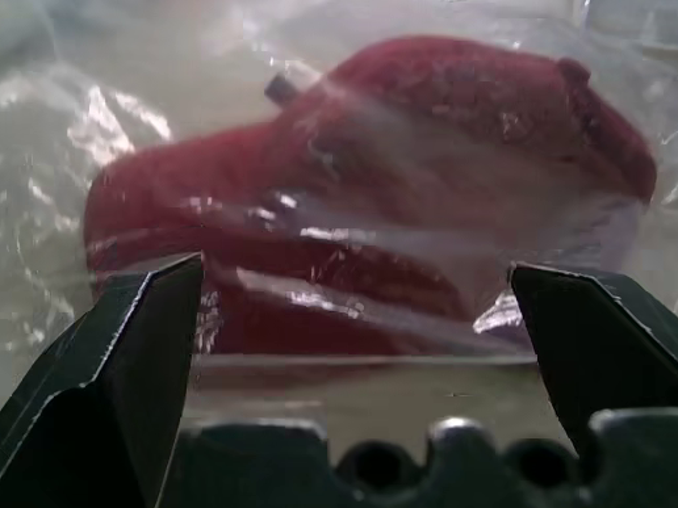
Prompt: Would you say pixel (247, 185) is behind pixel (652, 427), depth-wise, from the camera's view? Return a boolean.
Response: True

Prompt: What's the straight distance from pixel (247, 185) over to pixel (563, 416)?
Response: 9.4 centimetres.

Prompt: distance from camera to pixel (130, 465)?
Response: 6.2 centimetres.

